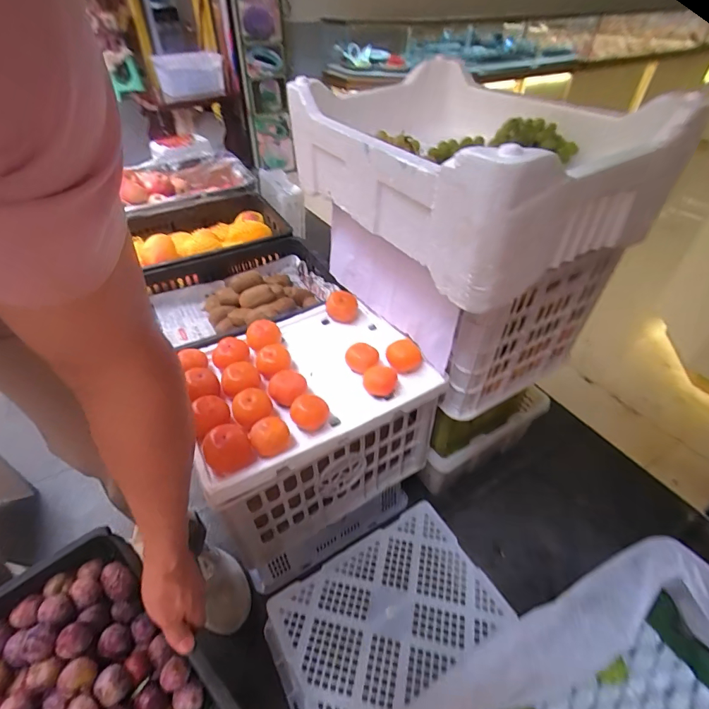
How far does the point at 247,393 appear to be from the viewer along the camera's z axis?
2.057 feet

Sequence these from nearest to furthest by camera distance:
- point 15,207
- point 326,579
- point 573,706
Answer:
1. point 15,207
2. point 573,706
3. point 326,579

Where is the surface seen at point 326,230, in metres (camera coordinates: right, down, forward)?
(-0.172, -0.779, 2.471)

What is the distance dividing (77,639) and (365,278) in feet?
2.293

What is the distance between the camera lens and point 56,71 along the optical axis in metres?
0.148

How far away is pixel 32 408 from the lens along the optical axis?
459 millimetres

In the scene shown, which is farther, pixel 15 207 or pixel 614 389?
pixel 614 389

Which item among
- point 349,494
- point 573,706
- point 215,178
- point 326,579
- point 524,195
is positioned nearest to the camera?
point 524,195

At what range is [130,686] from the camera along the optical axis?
0.463m

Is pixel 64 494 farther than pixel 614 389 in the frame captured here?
No

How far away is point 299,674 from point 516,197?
27.66 inches

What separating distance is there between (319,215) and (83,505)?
1.875 m

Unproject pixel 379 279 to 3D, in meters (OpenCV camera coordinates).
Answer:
(0.048, -0.144, 0.754)

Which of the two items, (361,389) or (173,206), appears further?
(173,206)

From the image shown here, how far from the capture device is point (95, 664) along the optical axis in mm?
467

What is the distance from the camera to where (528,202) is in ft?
1.300

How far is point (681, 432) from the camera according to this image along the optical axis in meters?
1.389

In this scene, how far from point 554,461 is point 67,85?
1184mm

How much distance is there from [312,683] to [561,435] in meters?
0.860

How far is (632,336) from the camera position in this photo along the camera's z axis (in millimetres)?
1659

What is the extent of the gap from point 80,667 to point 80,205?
0.542 meters

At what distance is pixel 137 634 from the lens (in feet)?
1.634

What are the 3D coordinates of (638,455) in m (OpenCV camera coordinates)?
(0.887, 0.314, 1.266)
